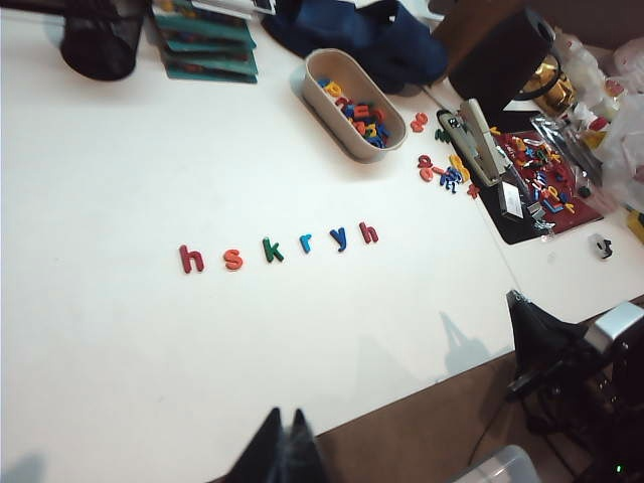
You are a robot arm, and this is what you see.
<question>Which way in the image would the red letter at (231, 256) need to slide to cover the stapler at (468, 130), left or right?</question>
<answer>right</answer>
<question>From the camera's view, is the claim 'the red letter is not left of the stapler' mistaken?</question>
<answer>yes</answer>
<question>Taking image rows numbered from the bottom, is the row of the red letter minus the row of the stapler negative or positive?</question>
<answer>negative</answer>
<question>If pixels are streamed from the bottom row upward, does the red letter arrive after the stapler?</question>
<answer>no</answer>
